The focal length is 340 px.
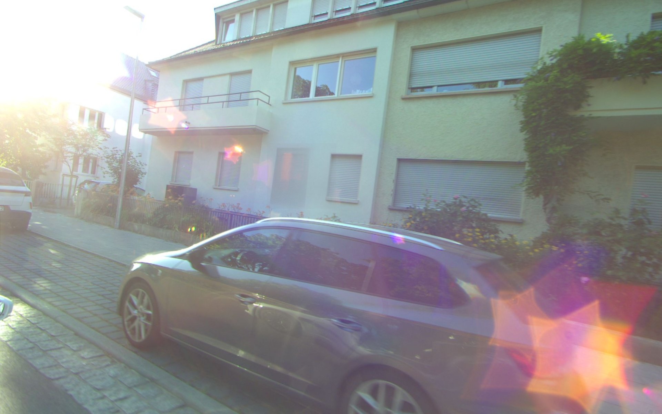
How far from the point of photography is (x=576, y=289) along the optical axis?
17.6 feet

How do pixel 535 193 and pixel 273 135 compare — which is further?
pixel 273 135

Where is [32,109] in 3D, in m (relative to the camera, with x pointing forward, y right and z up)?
(20.59, -18.16, 6.24)

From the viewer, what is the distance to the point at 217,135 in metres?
13.5

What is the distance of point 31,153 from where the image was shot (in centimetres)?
1992

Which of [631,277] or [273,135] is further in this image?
[273,135]

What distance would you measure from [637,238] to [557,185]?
7.58 feet

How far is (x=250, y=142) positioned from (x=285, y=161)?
1.90 meters

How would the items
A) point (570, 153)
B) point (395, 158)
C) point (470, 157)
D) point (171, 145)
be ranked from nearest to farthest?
1. point (570, 153)
2. point (470, 157)
3. point (395, 158)
4. point (171, 145)

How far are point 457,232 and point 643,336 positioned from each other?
9.71 feet

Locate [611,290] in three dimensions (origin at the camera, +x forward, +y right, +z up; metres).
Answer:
(5.12, 4.19, -1.08)

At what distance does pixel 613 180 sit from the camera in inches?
286

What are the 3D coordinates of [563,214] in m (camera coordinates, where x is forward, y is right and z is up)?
(7.69, 5.22, 0.03)

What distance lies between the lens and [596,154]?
293 inches

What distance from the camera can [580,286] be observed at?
5359mm

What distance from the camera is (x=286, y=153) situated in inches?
455

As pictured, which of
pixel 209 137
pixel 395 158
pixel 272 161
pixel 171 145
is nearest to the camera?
pixel 395 158

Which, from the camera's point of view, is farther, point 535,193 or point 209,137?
point 209,137

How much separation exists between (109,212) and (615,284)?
14493 millimetres

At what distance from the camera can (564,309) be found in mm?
5441

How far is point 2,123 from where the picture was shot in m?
17.9

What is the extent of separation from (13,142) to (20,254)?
17.6 metres

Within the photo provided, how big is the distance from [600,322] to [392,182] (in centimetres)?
561
